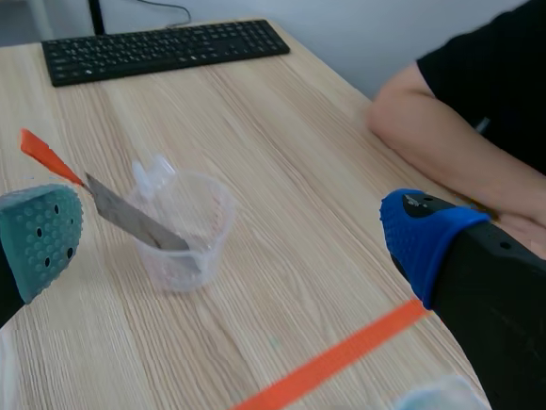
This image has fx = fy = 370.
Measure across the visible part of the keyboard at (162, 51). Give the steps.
Physical size: about 41.0 cm
Edges: (47, 64), (281, 38)
Size in the image = sqrt((281 - 47)^2 + (64 - 38)^2) = 235 px
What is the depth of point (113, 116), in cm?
51.8
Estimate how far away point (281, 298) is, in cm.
36.4
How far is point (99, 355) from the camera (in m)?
0.307
